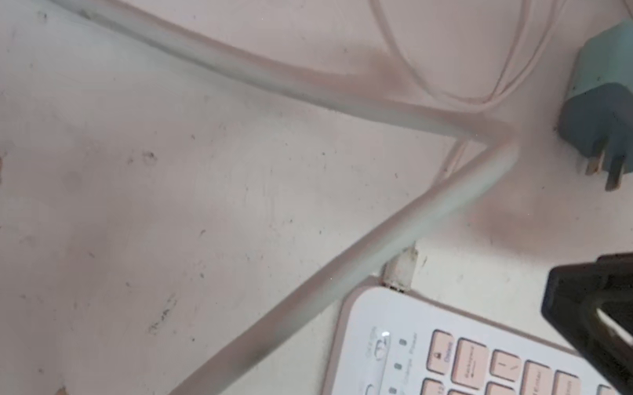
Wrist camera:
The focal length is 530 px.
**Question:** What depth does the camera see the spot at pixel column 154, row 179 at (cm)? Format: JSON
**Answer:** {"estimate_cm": 15.9}

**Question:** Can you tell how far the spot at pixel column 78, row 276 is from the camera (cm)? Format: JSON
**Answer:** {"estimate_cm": 14.5}

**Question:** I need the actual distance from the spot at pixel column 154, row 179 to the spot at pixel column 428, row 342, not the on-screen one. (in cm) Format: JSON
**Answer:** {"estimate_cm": 10.8}

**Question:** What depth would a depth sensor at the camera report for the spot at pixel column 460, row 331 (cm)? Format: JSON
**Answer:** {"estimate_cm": 19.3}

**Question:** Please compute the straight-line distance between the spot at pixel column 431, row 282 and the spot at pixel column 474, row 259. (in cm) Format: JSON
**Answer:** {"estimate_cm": 2.3}

